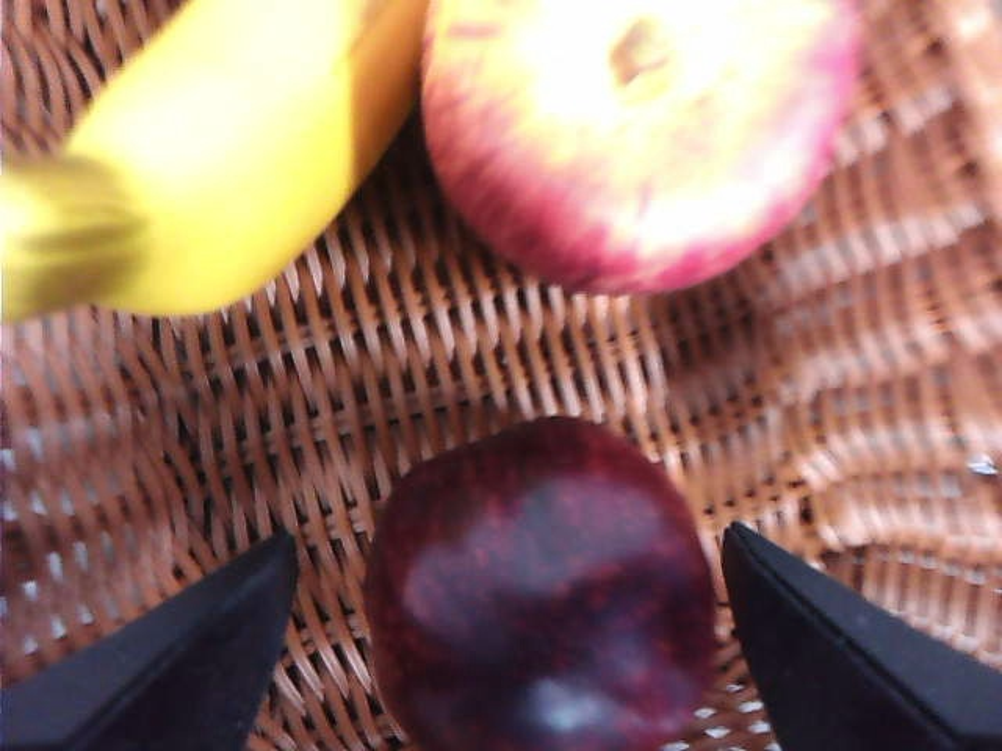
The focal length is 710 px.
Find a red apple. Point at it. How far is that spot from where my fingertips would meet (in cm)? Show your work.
Where the fingertips would meet: pixel (518, 546), depth ≈ 12.3 cm
Red apple: pixel (623, 144), depth ≈ 10.2 cm
Forward = object depth − fingertip depth = 10.2 − 12.3 = -2.1 cm
Right of the fingertips ≈ 1.5 cm
Down from the fingertips ≈ -6.3 cm
Straight-line distance = √(forward² + right² + down²) = √((-2.1)² + 1.5² + (-6.3)²) = 6.8 cm
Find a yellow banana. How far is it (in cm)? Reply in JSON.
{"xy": [213, 157], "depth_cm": 9.8}
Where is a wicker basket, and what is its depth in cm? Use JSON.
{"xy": [816, 390], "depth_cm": 15.4}
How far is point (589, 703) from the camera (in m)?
0.10
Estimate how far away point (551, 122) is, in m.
0.10
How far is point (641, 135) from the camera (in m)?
0.10
